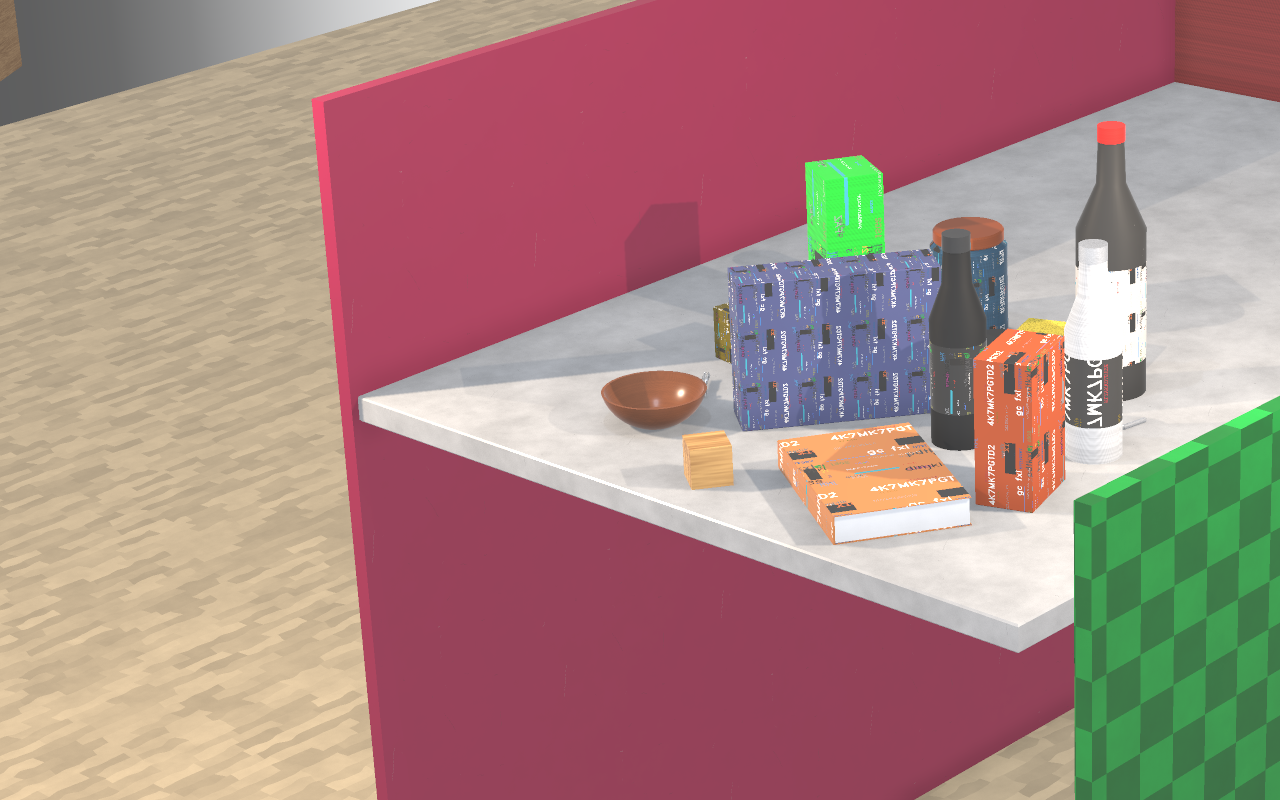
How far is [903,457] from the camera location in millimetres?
3291

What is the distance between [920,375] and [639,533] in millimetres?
654

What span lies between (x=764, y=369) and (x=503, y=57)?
51.1 cm

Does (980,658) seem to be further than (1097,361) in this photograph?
Yes

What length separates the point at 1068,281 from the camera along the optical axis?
3.849m

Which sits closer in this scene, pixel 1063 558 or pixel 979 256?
pixel 1063 558

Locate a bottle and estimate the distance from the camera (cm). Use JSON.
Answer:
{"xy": [955, 345], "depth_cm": 333.7}

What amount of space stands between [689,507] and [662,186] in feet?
2.362

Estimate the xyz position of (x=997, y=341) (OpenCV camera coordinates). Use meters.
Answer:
(0.359, -0.059, 3.228)

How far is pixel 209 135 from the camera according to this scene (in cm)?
782.6

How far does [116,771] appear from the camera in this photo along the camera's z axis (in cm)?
476.1

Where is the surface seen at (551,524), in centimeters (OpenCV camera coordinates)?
(-10.7, 15.1, 389.2)

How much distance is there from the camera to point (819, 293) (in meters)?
3.414

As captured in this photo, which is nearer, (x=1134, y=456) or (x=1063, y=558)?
(x=1063, y=558)

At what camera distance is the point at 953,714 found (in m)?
4.573

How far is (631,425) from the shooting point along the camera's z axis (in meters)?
3.477

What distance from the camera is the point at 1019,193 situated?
417.1 cm

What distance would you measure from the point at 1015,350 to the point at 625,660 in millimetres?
1003
